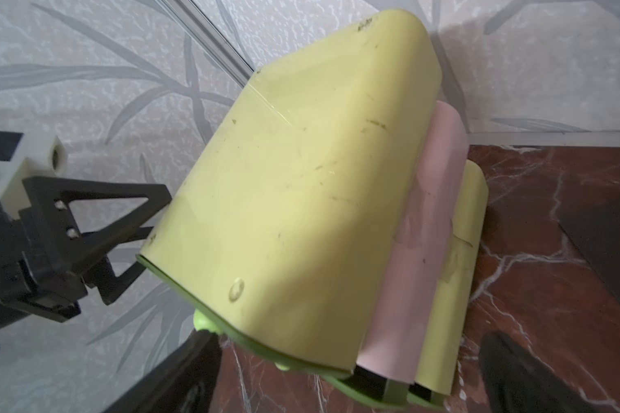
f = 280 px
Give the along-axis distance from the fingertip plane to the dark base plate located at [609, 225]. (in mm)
Only counting the approach direction, the dark base plate located at [609, 225] is forward of the fingertip plane by 142 mm.
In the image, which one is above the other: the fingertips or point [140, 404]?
In the image, the fingertips are above point [140, 404].
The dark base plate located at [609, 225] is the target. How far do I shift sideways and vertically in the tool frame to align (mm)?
To line the gripper up with the dark base plate located at [609, 225] in its own frame, it should move 230 mm to the right and 52 mm down.
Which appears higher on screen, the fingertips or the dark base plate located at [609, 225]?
The dark base plate located at [609, 225] is higher in the photo.
